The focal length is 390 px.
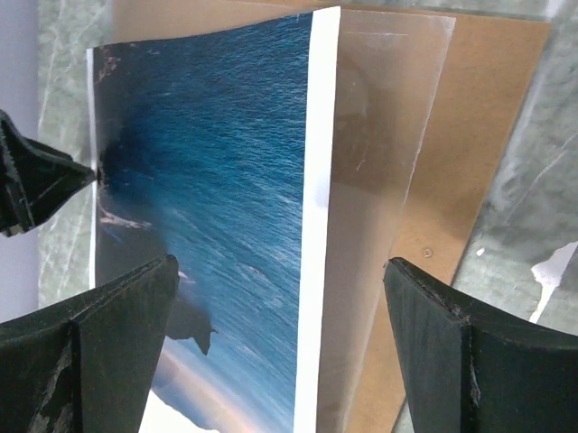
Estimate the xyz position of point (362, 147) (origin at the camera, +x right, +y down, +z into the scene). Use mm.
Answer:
(35, -33, 186)

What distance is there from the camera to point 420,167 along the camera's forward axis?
0.173 m

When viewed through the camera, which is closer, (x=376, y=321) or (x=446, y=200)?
(x=446, y=200)

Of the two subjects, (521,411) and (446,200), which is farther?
(446,200)

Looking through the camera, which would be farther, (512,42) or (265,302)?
(265,302)

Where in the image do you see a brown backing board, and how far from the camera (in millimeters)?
[484,135], 155 millimeters

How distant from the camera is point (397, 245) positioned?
18.6cm

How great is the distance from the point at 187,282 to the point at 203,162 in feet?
0.309

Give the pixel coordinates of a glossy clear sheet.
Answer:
(376,180)

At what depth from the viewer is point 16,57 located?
1.390ft

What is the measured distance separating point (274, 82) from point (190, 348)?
21.2 cm

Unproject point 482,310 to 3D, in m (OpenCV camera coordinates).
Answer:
(0.045, 0.022, 0.089)

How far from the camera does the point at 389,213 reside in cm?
18.5

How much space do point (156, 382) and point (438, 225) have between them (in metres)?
0.293

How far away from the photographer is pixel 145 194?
31.7 cm

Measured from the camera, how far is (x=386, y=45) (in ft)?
0.567

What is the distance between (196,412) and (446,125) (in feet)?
0.940

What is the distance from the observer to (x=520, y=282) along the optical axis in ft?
0.516

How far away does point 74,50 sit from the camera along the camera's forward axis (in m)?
0.368
